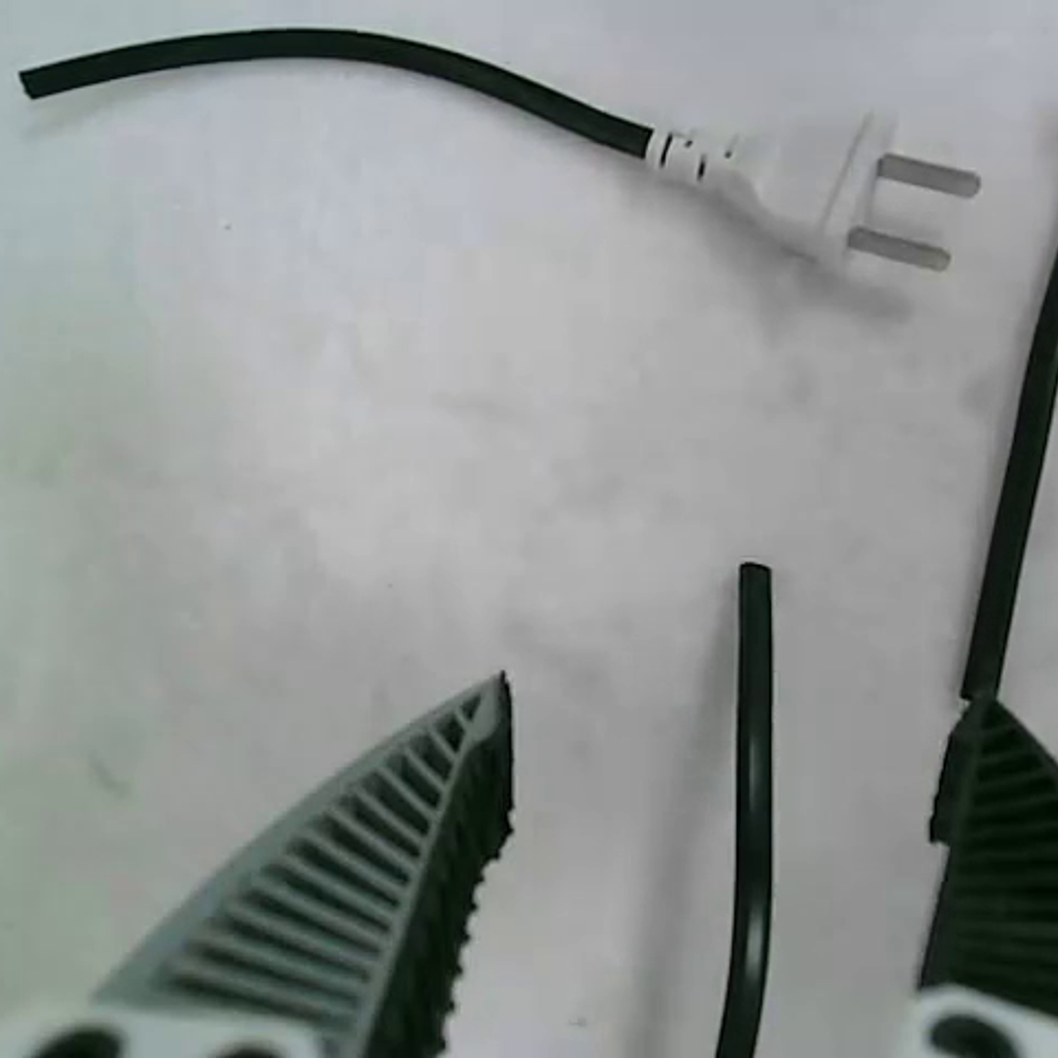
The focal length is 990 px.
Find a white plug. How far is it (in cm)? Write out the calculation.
Pixel: (801, 181)
Endpoints: (783, 242), (831, 121)
Apparent size = √((831 − 783)² + (242 − 121)²) = 130 px
Actual size ≈ 2.0 cm
Distance from the camera = focal length × actual size / apparent size = 990 × 2.0 / 130 = 15.2 cm
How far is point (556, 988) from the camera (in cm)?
15.9
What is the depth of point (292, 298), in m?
0.189
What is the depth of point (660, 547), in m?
0.167
